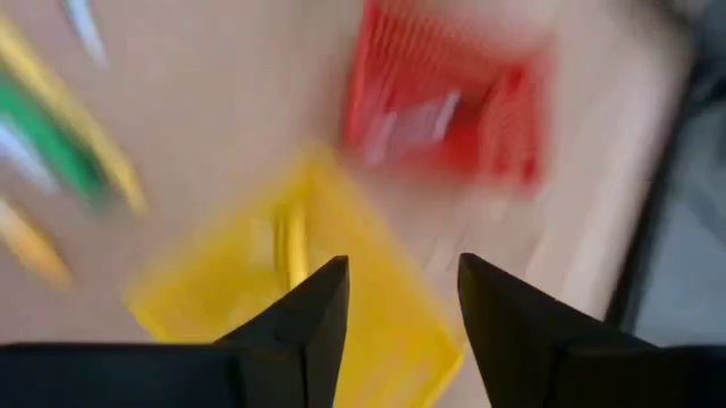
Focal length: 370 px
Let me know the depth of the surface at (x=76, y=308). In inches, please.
about 7.7 in
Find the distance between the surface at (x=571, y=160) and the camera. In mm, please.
about 376 mm
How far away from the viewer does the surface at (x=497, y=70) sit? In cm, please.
about 28.6 cm
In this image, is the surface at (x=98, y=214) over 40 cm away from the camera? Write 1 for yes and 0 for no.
0
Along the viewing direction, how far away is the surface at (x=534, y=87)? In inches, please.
about 11.3 in
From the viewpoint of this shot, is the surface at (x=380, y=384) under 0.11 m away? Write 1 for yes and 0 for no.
0
